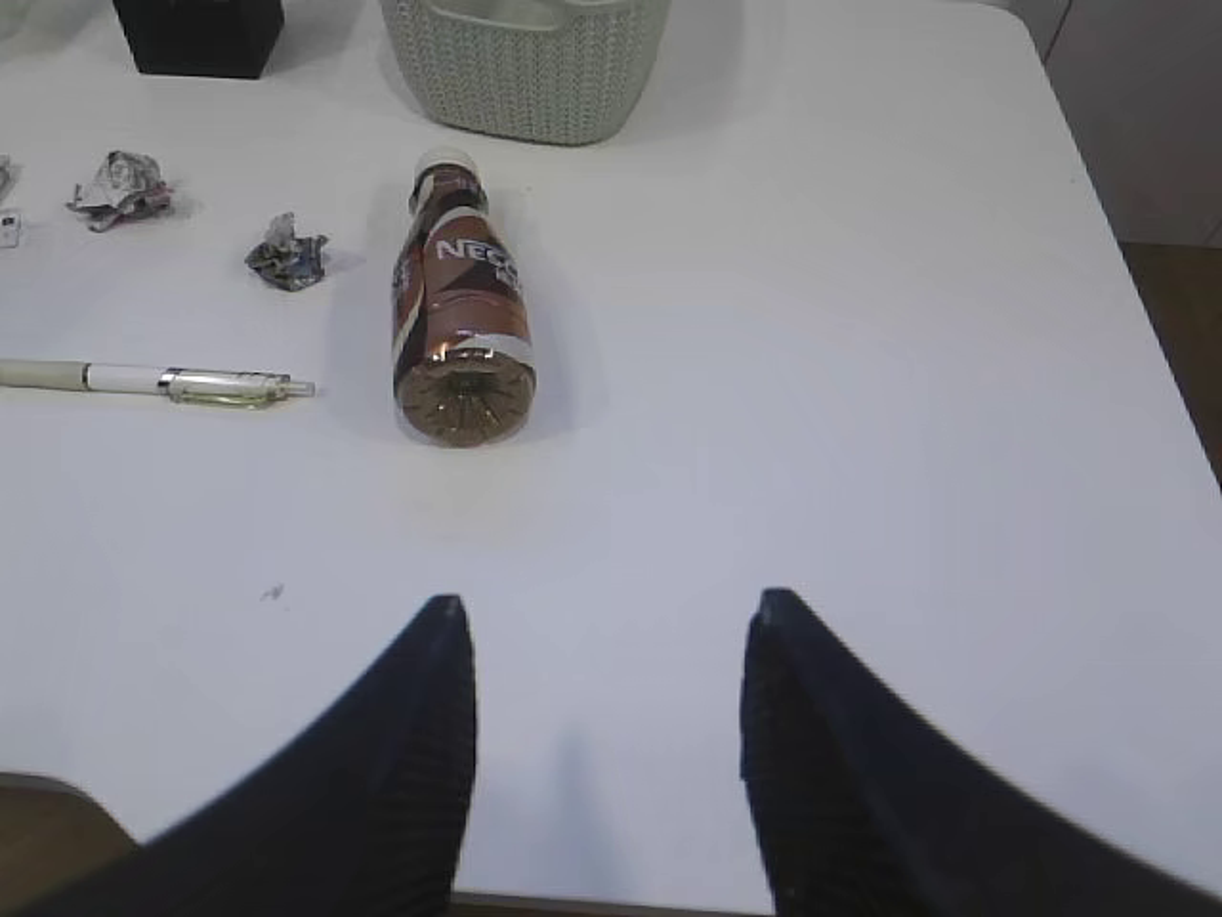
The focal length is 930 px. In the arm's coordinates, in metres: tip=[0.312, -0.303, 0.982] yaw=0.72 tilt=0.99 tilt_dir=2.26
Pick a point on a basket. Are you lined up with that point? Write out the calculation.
Basket: pixel (545, 71)
Spot straight below the gripper: (562, 857)
Gap right in the image: about -0.014 m
Gap up in the image: about 0.374 m
Image right, in the arm's axes = (cos(yaw), sin(yaw)) = (cos(0.72), sin(0.72)) = (0.752, 0.659)
Image up, in the arm's axes = (-sin(yaw), cos(yaw)) = (-0.659, 0.752)
Move = gap right * image right + gap up * image up = -0.014 * (0.752, 0.659) + 0.374 * (-0.659, 0.752) = (-0.257, 0.272) m
Goal = tip + move = (0.312, -0.303) + (-0.257, 0.272) = (0.055, -0.031) m
Length of the move = sqrt((-0.257)^2 + 0.272^2) = 0.374 m
Lined up (within 0.02 m)? 0.374 >= 0.02, so no
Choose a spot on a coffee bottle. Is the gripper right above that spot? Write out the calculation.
Coffee bottle: pixel (464, 367)
Spot straight below the gripper: (562, 857)
Gap right in the image: about -0.042 m
Gap up in the image: about 0.169 m
Image right, in the arm's axes = (cos(yaw), sin(yaw)) = (cos(0.72), sin(0.72)) = (0.752, 0.659)
Image up, in the arm's axes = (-sin(yaw), cos(yaw)) = (-0.659, 0.752)
Move = gap right * image right + gap up * image up = -0.042 * (0.752, 0.659) + 0.169 * (-0.659, 0.752) = (-0.143, 0.099) m
Goal = tip + move = (0.312, -0.303) + (-0.143, 0.099) = (0.169, -0.204) m
Length of the move = sqrt((-0.143)^2 + 0.099^2) = 0.174 m
Lined up (within 0.02 m)? 0.174 >= 0.02, so no
